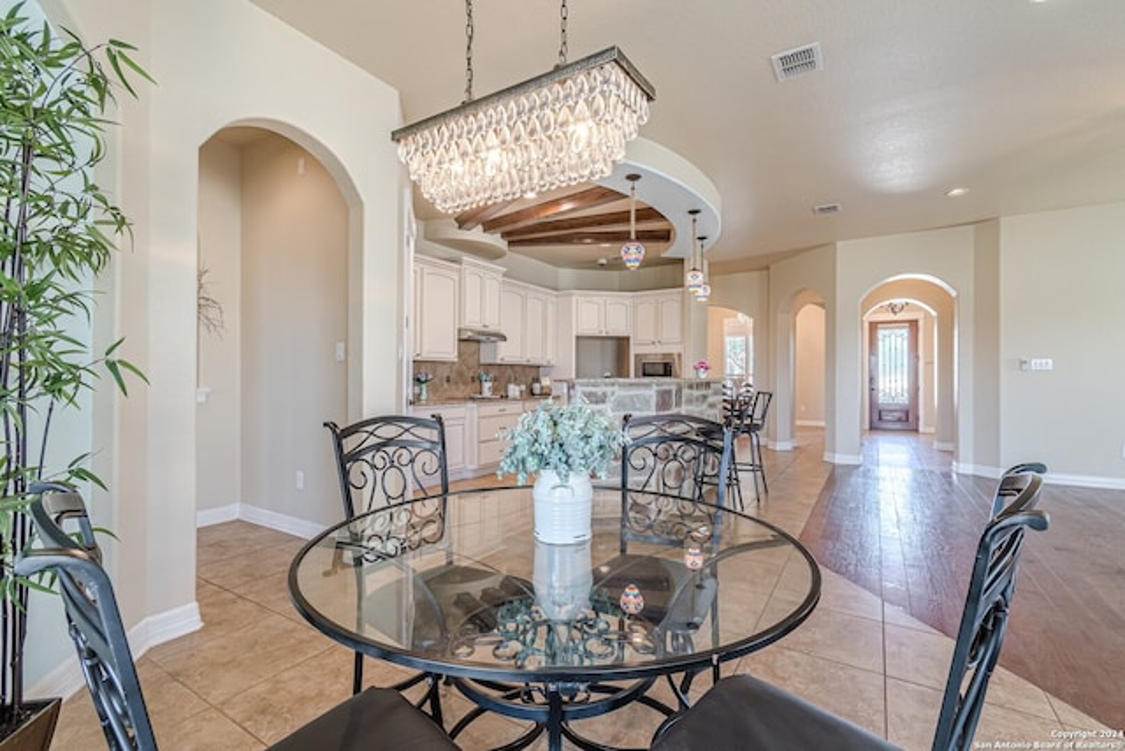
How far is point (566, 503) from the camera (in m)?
1.514
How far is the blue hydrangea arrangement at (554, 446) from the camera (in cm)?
146.8
